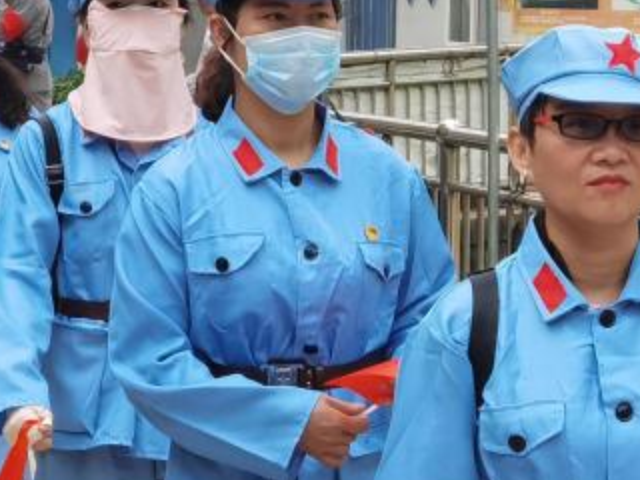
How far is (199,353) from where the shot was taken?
5008 millimetres

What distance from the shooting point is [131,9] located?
19.9ft

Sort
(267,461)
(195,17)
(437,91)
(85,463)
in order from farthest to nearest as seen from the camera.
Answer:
(437,91) > (195,17) > (85,463) > (267,461)

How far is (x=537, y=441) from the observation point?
12.5 ft

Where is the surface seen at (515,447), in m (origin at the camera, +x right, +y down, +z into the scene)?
(0.27, 0.28, 3.83)

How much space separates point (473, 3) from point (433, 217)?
22.1m

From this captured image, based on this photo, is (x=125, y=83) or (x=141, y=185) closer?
(x=141, y=185)

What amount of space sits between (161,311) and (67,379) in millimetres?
1069

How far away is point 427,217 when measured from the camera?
204 inches

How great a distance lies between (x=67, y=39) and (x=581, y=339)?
27.9 meters

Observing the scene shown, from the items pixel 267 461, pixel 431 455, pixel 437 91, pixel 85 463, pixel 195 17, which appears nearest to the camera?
pixel 431 455

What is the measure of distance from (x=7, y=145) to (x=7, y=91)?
0.15 m

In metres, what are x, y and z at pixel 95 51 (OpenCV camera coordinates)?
(-0.48, -0.40, 6.04)

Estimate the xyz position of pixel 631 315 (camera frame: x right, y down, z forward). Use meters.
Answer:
(0.43, 0.10, 3.91)

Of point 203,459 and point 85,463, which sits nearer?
point 203,459

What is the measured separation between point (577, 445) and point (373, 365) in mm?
1250

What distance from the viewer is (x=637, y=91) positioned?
151 inches

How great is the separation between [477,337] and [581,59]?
1.34ft

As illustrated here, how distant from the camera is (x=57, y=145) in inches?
236

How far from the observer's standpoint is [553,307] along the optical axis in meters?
3.90

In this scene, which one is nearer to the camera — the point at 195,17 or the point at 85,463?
the point at 85,463

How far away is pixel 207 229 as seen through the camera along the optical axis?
4979mm

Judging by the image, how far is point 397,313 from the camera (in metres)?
5.13
